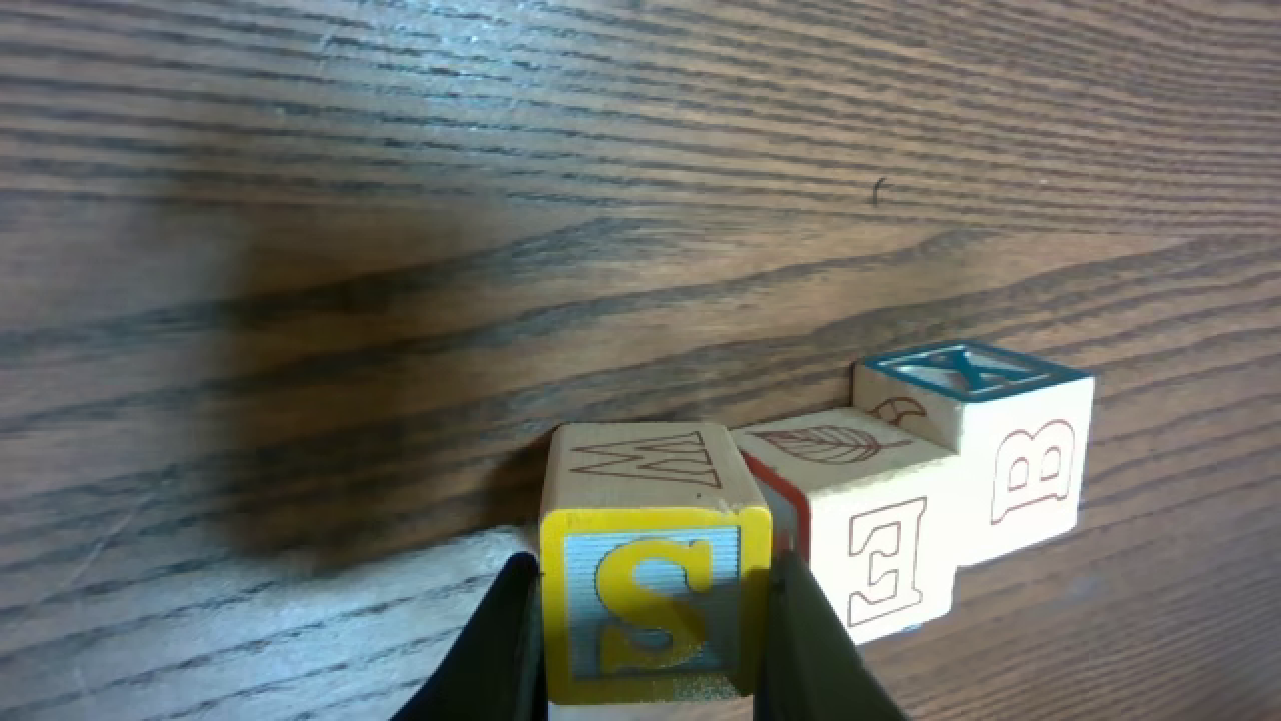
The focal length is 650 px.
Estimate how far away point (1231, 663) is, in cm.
22.1
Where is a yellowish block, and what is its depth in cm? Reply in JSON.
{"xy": [655, 513], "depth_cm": 8.2}
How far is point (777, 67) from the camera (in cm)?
10.9
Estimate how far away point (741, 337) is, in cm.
11.8
